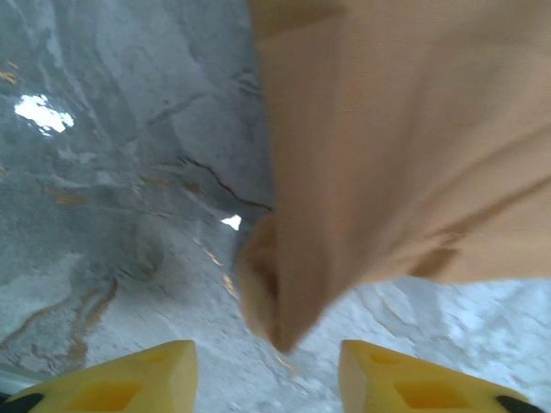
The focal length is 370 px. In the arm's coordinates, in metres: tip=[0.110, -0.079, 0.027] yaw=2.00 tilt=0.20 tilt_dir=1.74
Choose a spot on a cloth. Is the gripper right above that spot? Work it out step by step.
Cloth: pixel (411, 107)
Going straight down, the gripper lands at: (256, 317)
Error right in the picture ≈ 0.034 m
Error up in the picture ≈ 0.059 m
Picture right, in the arm's axes = (cos(yaw), sin(yaw)) = (cos(2.00), sin(2.00)) = (-0.416, 0.909)
Picture up, in the arm's axes = (-sin(yaw), cos(yaw)) = (-0.909, -0.416)
Move = error right × picture right + error up × picture up = 0.034 × (-0.416, 0.909) + 0.059 × (-0.909, -0.416) = (-0.068, 0.006) m
Target = tip + move = (0.110, -0.079) + (-0.068, 0.006) = (0.042, -0.073) m
Length of the move = √((-0.068)² + 0.006²) = 0.068 m
Lined up (within 0.02 m)? 0.068 ≥ 0.02, so no
